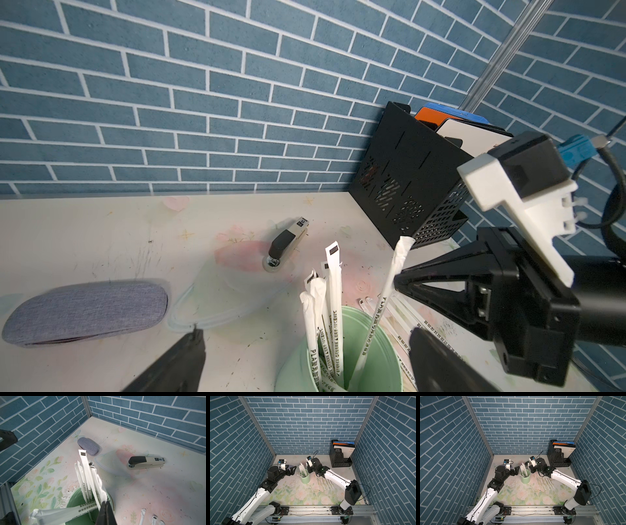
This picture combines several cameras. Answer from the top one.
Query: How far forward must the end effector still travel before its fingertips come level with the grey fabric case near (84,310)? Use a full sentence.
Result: Counting only the direction the gripper points, the grey fabric case near (84,310) is ahead of the jaw tips by 14 centimeters.
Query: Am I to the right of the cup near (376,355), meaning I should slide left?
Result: No
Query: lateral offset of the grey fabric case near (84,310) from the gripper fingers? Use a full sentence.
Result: In the left-right direction, the grey fabric case near (84,310) is displaced from the claw by 29 centimeters to the left.
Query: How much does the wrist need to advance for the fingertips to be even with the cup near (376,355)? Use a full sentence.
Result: Counting only the direction the gripper points, the cup near (376,355) is ahead of the jaw tips by 8 centimeters.
